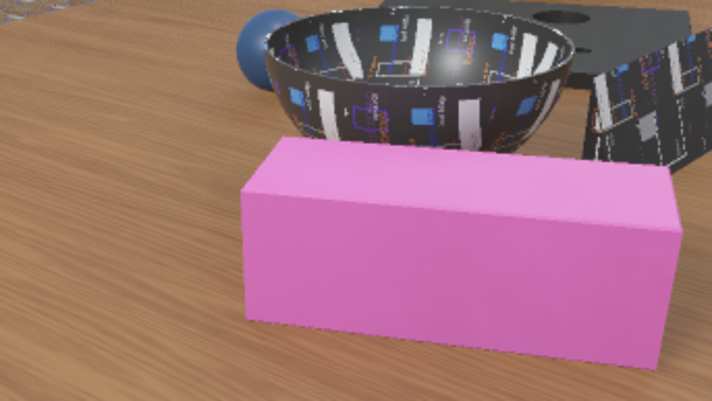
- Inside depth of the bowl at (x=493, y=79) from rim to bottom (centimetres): 5.2
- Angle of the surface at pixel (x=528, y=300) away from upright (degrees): 0
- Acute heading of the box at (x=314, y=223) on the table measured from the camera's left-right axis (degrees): 11
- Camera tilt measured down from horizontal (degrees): 24
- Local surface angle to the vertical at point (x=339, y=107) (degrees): 13
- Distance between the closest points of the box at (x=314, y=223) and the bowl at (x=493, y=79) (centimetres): 2.5
